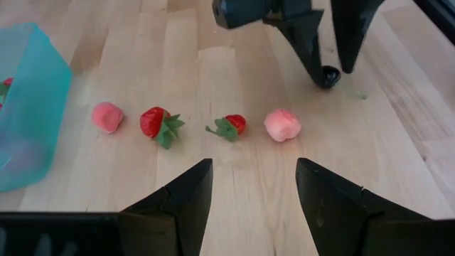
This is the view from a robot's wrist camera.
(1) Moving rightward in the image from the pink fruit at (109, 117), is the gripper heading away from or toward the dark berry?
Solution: Toward
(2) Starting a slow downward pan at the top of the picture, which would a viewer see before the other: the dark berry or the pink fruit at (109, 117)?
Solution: The dark berry
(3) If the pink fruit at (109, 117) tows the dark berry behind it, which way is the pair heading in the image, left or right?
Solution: Left
